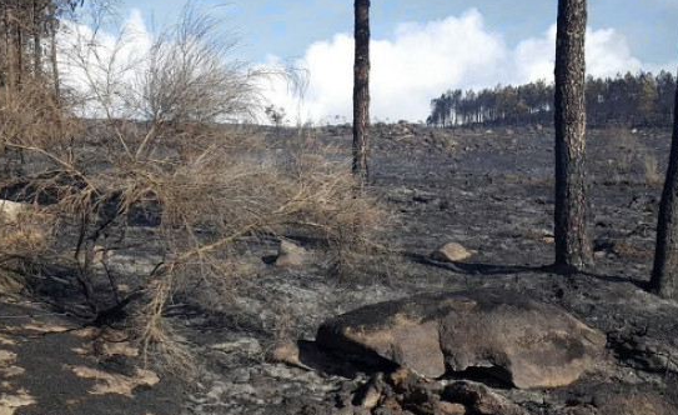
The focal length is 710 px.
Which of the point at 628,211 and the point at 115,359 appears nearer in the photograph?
the point at 115,359

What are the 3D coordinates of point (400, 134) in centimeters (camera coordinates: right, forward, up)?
(256, 2954, 305)

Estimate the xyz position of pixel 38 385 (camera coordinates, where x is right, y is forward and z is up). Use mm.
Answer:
(-1952, 4618, -1153)

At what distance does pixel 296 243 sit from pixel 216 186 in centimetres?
378

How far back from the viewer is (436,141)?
28.8 m

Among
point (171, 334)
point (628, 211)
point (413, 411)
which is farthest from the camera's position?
point (628, 211)

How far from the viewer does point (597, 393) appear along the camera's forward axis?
18.2ft

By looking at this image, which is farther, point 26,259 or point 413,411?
point 26,259

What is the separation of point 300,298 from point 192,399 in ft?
8.50

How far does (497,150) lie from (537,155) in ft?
6.98

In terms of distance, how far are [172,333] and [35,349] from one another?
3.61ft

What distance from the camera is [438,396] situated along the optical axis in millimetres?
5150

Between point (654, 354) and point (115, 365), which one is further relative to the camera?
point (654, 354)

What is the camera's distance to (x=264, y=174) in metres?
6.48

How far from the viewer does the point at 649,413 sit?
5.33 meters

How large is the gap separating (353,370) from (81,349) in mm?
2136

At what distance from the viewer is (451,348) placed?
5.75 metres

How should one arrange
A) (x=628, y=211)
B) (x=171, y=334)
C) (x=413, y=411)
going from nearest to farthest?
1. (x=413, y=411)
2. (x=171, y=334)
3. (x=628, y=211)

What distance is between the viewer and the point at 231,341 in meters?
6.31

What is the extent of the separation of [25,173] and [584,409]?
5812mm

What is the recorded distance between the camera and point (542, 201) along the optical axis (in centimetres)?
1447

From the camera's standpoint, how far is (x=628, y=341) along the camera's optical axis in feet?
21.3

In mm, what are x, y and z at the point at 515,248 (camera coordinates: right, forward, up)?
(2524, 10162, -580)
